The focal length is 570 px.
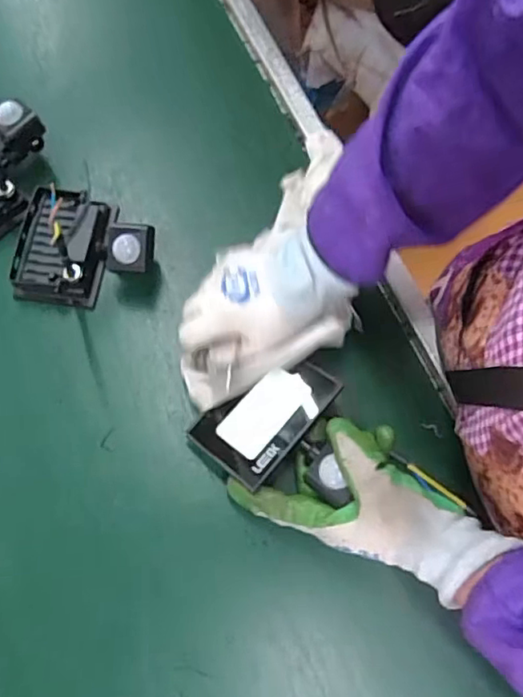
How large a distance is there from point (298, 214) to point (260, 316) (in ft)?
0.400

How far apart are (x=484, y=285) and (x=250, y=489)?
0.757 ft

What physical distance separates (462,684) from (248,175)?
0.470m

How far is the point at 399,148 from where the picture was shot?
1.184 feet

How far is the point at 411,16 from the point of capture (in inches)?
35.71

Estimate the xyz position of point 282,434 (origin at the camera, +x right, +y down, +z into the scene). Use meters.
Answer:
(0.014, 0.065, 0.442)

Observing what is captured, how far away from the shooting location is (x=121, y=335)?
1.658 ft

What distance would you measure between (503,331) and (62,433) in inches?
14.51

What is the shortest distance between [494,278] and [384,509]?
0.189 meters

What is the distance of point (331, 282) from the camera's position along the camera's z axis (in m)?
0.437

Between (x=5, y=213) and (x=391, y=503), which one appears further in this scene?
(x=5, y=213)

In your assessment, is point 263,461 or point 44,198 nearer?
point 263,461

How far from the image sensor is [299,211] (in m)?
0.518

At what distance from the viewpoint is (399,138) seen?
1.170ft

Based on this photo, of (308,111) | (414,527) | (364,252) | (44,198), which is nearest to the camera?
(414,527)

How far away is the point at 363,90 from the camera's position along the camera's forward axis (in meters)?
1.076

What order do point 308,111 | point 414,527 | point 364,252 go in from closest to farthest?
point 414,527, point 364,252, point 308,111

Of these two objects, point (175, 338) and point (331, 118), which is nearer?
point (175, 338)

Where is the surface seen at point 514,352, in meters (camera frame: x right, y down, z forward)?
(0.146, 0.002, 0.348)

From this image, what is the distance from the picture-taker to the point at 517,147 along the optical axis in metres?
0.357

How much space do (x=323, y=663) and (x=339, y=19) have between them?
1047 millimetres

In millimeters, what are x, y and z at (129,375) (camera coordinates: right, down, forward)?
(-118, 23, 497)

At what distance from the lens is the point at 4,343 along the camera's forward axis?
52.5cm
